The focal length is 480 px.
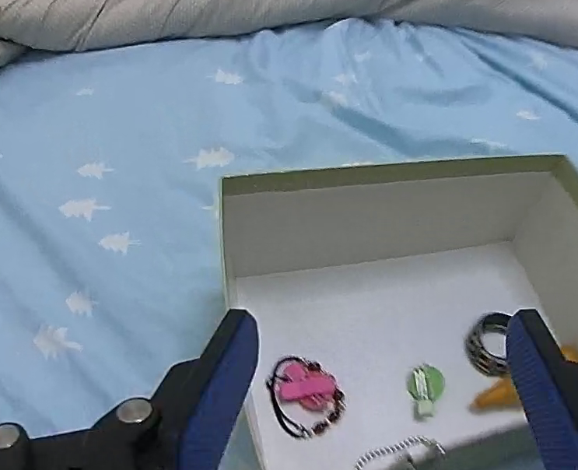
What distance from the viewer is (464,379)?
1.005 ft

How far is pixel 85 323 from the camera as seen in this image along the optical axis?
12.64 inches

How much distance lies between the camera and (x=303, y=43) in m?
0.550

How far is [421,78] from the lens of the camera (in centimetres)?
52.0

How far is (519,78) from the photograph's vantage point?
0.537 meters

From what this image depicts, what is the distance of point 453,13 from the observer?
1.910ft

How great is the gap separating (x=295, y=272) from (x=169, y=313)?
96mm

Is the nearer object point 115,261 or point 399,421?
point 399,421

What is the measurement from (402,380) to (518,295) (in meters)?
0.123

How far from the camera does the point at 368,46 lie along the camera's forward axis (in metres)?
0.554

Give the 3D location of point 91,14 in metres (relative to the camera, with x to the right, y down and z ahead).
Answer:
(-0.254, -0.257, 0.507)

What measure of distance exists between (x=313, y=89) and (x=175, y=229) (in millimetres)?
220

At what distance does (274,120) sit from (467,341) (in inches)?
10.89

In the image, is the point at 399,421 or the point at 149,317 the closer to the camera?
the point at 399,421

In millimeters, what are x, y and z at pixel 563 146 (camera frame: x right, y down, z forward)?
(299, -95, 457)

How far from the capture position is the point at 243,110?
0.471 m

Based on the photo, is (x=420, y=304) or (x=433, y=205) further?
(x=420, y=304)

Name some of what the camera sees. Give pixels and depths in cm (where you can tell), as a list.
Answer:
- blue bed sheet (37, 227): 36.4 cm
- silver chain (395, 457)
- dark cord (306, 394)
- patterned bangle (486, 341)
